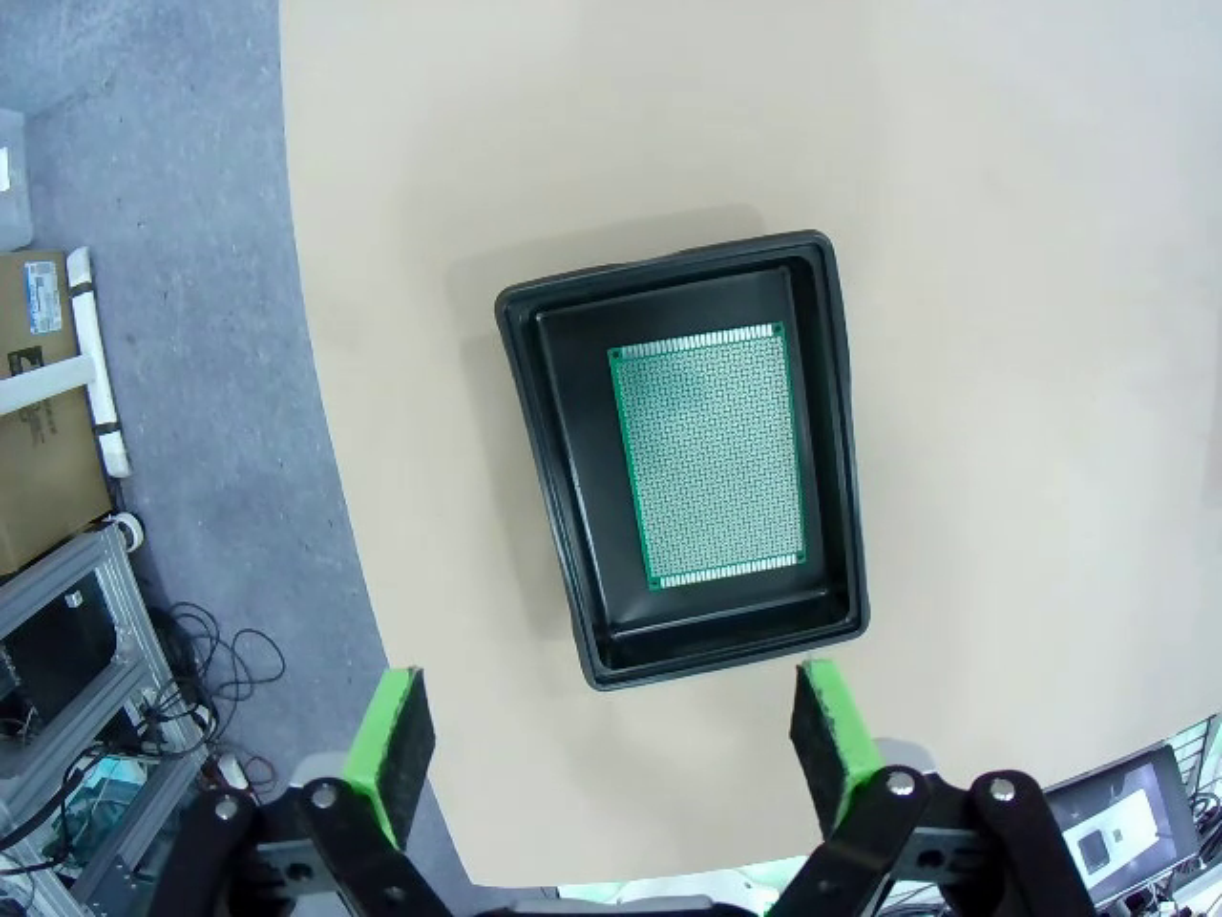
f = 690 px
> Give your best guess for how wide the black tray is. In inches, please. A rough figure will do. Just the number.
5
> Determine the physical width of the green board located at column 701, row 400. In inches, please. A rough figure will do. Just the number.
3
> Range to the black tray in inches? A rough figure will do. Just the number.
13
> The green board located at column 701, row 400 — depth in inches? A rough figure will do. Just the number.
12
